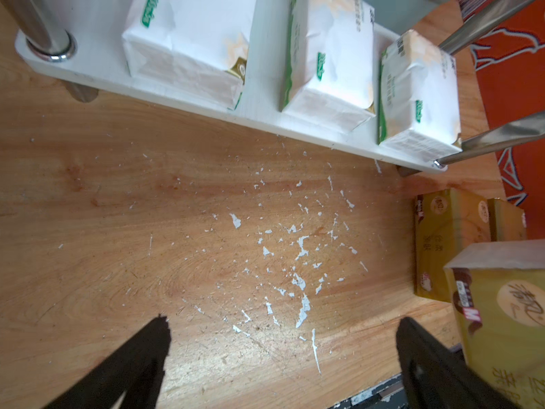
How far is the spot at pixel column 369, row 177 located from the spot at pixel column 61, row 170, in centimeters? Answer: My estimate is 39.2 cm.
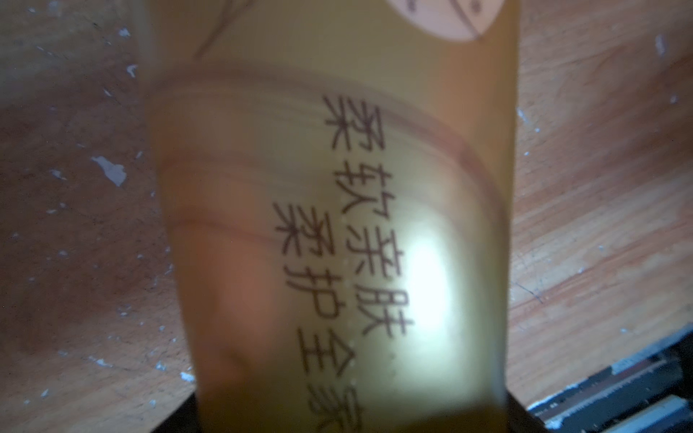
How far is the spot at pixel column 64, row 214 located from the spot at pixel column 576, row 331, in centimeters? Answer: My estimate is 31.2 cm.
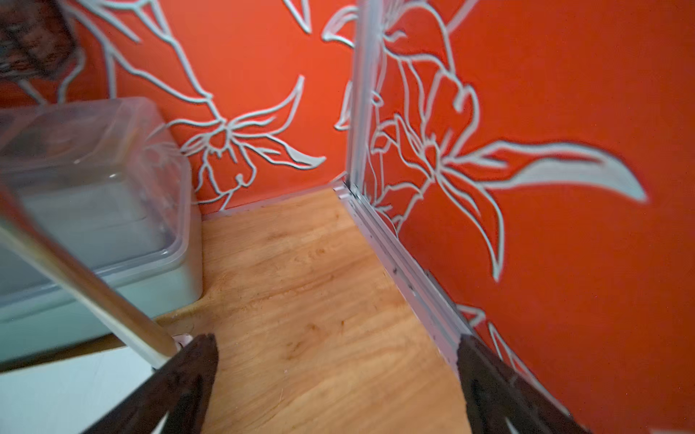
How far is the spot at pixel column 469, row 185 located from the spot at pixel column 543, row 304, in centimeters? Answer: My estimate is 15.0 cm.
